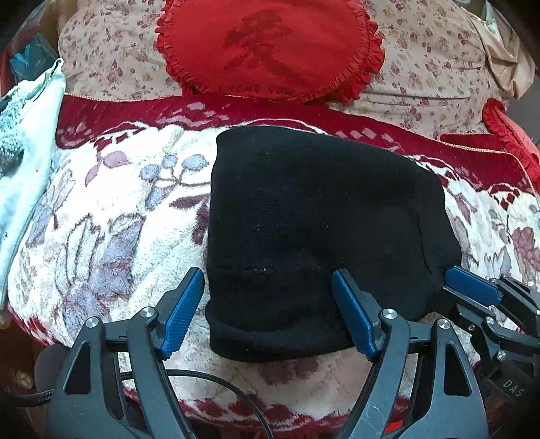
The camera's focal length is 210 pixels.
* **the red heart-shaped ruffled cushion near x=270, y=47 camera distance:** 25.0 cm
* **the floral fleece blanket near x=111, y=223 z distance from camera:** 15.6 cm
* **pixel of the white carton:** White carton not visible
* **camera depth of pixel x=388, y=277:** 11.8 cm
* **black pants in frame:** True
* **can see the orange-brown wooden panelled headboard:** False
